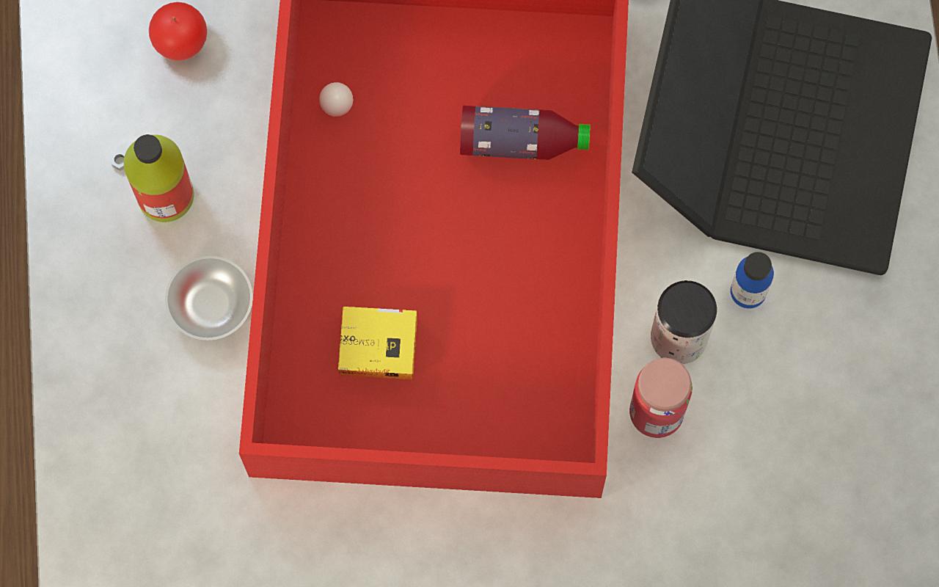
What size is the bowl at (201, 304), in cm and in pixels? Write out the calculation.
Physical size ≈ 9.9 cm
Opposite edges: (178, 328), (239, 267)
Size in pixels = √((239 - 178)² + (328 - 267)²) = 86 px
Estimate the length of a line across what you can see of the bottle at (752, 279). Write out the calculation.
Physical size ≈ 4.1 cm
Opposite edges: (735, 273), (769, 286)
Size in pixels = √((769 - 735)² + (286 - 273)²) = 36 px
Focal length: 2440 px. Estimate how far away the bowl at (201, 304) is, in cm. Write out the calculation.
Distance from the camera = focal length · physical size / size in pixels = 2440 · 9.9 / 86 = 280.9 cm
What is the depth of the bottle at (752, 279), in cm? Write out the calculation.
Distance from the camera = focal length · physical size / size in pixels = 2440 · 4.1 / 36 = 277.9 cm
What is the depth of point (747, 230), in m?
2.839
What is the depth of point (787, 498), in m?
2.761
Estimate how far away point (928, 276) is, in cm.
283.4
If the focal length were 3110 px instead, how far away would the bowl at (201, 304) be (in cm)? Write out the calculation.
Distance from the camera = focal length · physical size / size in pixels = 3110 · 9.9 / 86 = 358.0 cm
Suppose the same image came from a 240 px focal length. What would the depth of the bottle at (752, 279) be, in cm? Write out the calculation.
Distance from the camera = focal length · physical size / size in pixels = 240 · 4.1 / 36 = 27.3 cm
